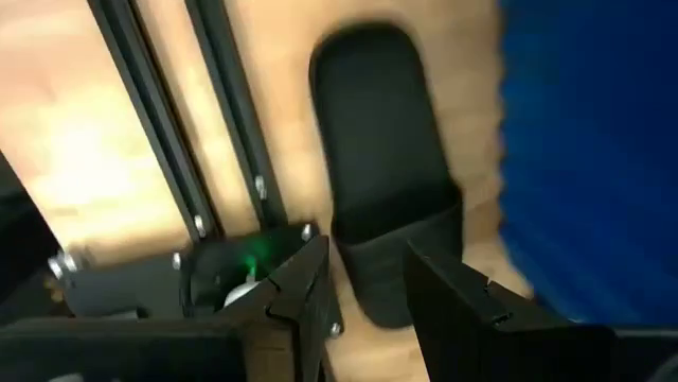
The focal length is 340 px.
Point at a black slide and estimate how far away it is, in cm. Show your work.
Location: (396, 194)
Endpoints: (331, 183), (446, 166)
Apparent span = √((446 - 331)² + (183 - 166)²) = 116 px
True span ≈ 8.7 cm
Distance from the camera = focal length × true span / apparent span = 340 × 8.7 / 116 = 25.5 cm
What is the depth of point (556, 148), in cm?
20.6
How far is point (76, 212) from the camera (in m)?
0.268
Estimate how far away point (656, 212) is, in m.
0.148
